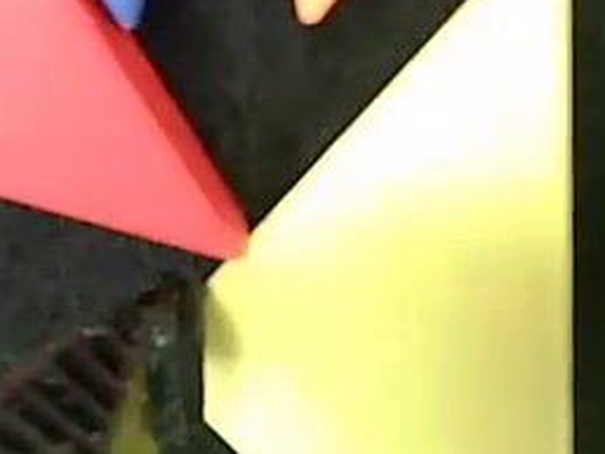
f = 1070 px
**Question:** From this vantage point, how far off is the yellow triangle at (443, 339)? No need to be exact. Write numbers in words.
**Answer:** thirteen centimetres

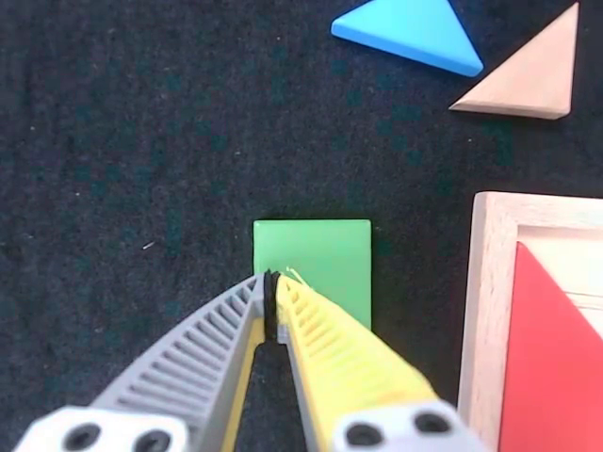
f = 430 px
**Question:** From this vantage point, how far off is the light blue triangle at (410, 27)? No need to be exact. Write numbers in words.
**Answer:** thirteen centimetres

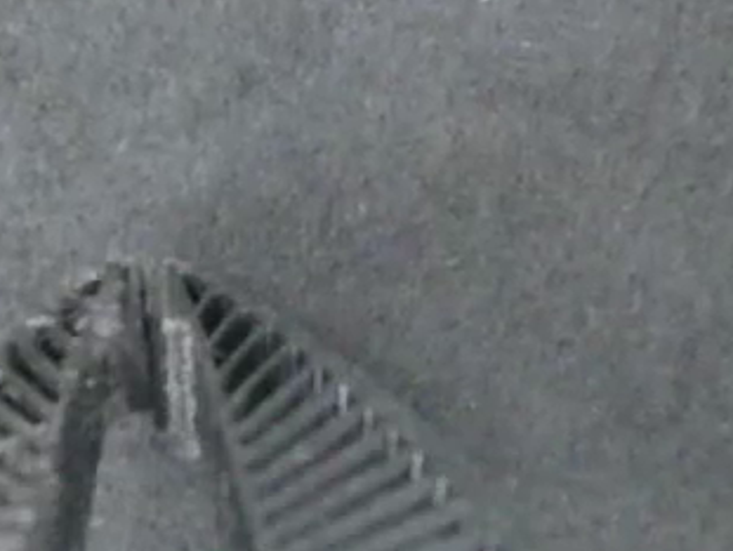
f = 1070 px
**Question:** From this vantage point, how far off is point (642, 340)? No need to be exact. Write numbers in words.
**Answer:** fourteen centimetres

